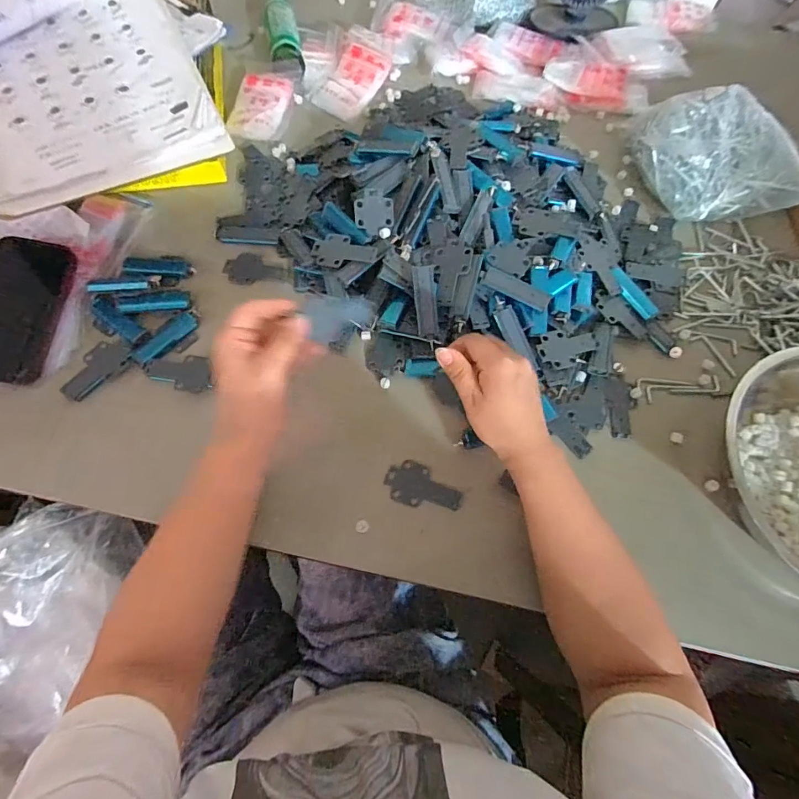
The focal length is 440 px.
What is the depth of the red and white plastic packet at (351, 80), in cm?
66.7
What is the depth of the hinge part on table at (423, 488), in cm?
44.7
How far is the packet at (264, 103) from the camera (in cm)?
64.1
